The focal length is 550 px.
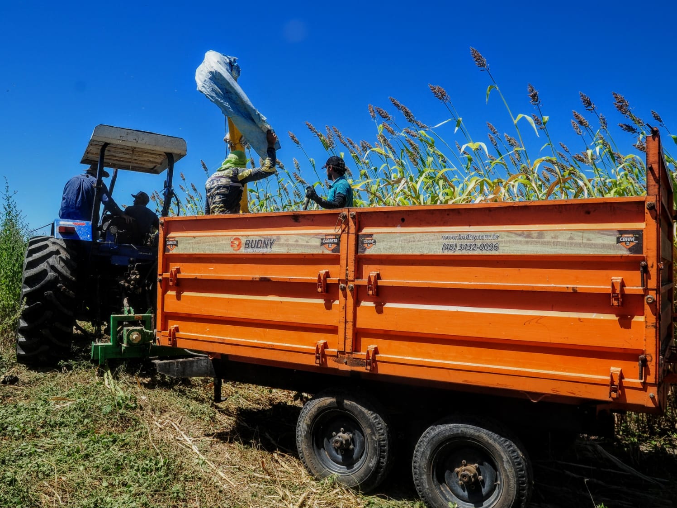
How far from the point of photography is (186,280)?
471 cm

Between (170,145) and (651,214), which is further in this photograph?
(170,145)

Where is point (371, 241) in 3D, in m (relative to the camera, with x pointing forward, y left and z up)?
(3.78, -0.23, 0.08)

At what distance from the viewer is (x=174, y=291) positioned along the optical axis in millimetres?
4769

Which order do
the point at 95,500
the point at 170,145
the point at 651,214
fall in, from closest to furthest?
the point at 651,214, the point at 95,500, the point at 170,145

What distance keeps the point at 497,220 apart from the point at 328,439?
2.01 m

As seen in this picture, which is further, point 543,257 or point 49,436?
point 49,436

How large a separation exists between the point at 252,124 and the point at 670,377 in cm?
395

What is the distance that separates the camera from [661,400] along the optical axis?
3.05 meters

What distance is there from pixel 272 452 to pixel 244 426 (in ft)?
1.96

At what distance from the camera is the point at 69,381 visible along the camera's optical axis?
223 inches

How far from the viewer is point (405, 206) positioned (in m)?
3.62

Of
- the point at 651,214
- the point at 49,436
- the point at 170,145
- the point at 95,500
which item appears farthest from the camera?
the point at 170,145

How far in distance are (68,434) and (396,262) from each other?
2.99 metres

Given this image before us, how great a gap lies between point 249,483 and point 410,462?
120 cm

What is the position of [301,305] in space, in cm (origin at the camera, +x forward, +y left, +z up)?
(401, 27, -37)

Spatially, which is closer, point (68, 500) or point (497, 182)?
point (68, 500)

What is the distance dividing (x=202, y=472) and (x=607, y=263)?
3.04m

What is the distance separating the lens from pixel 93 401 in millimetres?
5013

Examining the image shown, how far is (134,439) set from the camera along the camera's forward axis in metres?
4.42

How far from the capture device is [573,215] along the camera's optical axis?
317cm

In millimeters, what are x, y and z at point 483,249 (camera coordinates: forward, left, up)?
(3376, -882, 25)

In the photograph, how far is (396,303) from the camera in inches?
144
